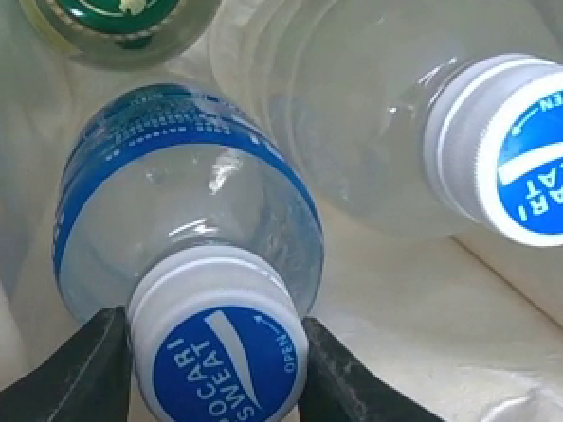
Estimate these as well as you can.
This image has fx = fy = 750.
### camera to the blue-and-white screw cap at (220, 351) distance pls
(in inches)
4.7 in

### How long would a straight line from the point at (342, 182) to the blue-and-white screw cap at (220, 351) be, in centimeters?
6.1 cm

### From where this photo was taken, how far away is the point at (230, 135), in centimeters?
16.3 cm

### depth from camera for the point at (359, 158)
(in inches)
6.3 in

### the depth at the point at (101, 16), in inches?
4.8 in

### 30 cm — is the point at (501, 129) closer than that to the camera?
yes

